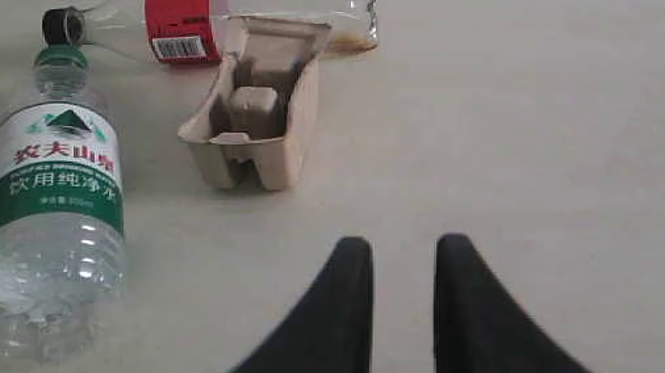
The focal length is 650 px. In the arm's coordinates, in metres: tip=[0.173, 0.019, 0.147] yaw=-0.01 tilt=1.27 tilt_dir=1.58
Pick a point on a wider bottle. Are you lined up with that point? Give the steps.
Wider bottle: pixel (54, 201)
Spot straight below the gripper: below the picture
Gap right in the picture ≈ -0.166 m
Gap up in the picture ≈ 0.137 m
Picture right, in the arm's axes = (cos(yaw), sin(yaw)) = (cos(-0.01), sin(-0.01)) = (1.000, -0.010)
Picture up, in the arm's axes = (-sin(yaw), cos(yaw)) = (0.010, 1.000)
Move = gap right × picture right + gap up × picture up = -0.166 × (1.000, -0.010) + 0.137 × (0.010, 1.000) = (-0.165, 0.139) m
New position = tip + move = (0.173, 0.019) + (-0.165, 0.139) = (0.008, 0.158) m
Distance to move = √((-0.165)² + 0.139²) = 0.216 m
Lined up (within 0.02 m)? 0.216 ≥ 0.02, so no
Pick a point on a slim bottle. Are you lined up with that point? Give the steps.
Slim bottle: pixel (213, 17)
Spot straight below the gripper: below the picture
Gap right in the picture ≈ -0.143 m
Gap up in the picture ≈ 0.335 m
Picture right, in the arm's axes = (cos(yaw), sin(yaw)) = (cos(-0.01), sin(-0.01)) = (1.000, -0.010)
Picture up, in the arm's axes = (-sin(yaw), cos(yaw)) = (0.010, 1.000)
Move = gap right × picture right + gap up × picture up = -0.143 × (1.000, -0.010) + 0.335 × (0.010, 1.000) = (-0.140, 0.336) m
New position = tip + move = (0.173, 0.019) + (-0.140, 0.336) = (0.033, 0.355) m
Distance to move = √((-0.140)² + 0.336²) = 0.364 m
Lined up (within 0.02 m)? 0.364 ≥ 0.02, so no
